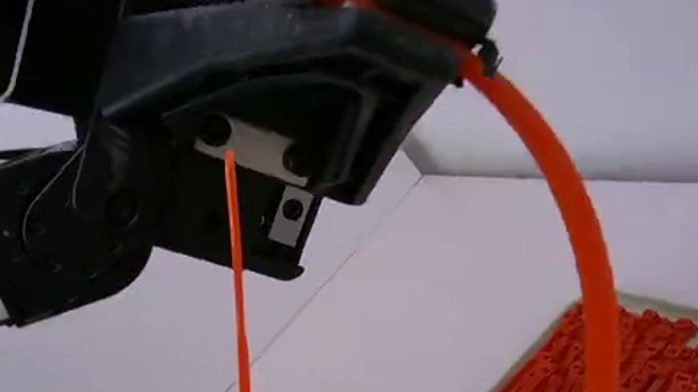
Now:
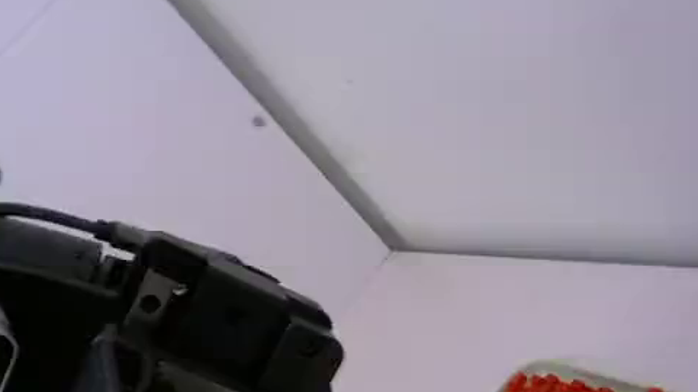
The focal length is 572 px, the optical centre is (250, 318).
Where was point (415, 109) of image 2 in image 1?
hidden
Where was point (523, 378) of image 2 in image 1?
[580, 309]
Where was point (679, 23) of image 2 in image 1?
out of view
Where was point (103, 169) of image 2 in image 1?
hidden
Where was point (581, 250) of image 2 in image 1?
[647, 171]
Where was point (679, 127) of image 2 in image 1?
out of view
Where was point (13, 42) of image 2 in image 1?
out of view
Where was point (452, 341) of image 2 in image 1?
[494, 271]
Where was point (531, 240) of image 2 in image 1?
[588, 160]
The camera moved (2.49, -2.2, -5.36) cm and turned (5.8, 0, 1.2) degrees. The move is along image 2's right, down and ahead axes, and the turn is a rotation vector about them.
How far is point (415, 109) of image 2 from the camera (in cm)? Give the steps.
Same point in image 1: hidden, so can't triangulate
Estimated depth ≈ 64.6 cm
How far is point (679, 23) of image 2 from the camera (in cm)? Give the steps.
Same point in image 1: out of view, so can't triangulate
Estimated depth ≈ 37.2 cm
